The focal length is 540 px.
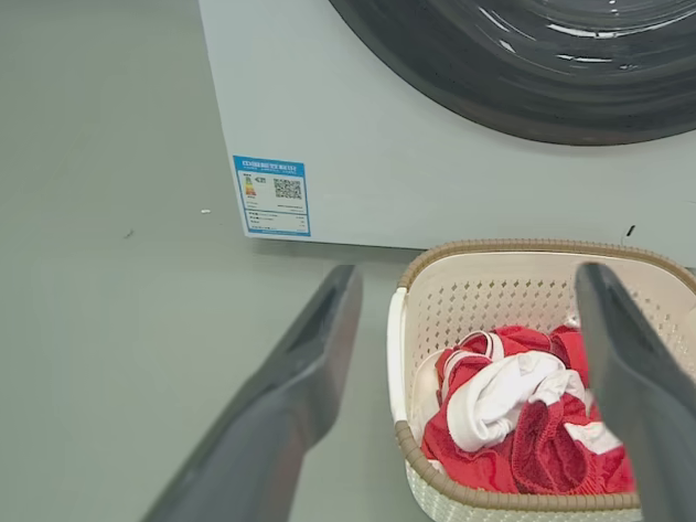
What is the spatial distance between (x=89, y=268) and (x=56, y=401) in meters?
0.165

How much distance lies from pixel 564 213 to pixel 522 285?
12.6 cm

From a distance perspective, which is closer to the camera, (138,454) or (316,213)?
(138,454)

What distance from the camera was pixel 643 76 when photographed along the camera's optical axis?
426 mm

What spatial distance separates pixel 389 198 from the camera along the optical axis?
1.923 feet

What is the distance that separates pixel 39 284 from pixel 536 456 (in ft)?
1.786

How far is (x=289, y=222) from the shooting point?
0.635 meters

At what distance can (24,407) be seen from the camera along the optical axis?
546 mm

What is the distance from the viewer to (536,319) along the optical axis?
540 mm

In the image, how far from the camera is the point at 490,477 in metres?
0.424

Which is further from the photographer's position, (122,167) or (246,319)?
(122,167)

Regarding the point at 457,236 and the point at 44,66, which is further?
the point at 44,66

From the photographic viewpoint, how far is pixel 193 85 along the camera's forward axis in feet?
3.040

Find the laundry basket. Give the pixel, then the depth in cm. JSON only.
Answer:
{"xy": [520, 281], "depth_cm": 50.4}

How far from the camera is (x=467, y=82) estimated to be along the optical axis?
0.443m

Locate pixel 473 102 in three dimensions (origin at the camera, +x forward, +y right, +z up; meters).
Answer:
(0.453, 0.108, 0.137)

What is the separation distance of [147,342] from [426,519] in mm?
331

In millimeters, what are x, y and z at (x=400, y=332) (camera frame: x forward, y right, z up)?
(427, 43, -57)
